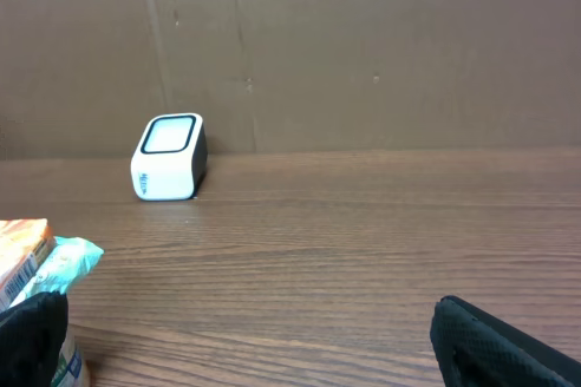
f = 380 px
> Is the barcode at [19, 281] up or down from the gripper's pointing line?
down
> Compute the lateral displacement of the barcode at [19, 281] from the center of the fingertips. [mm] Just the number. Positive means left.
140
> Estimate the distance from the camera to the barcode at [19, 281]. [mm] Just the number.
229
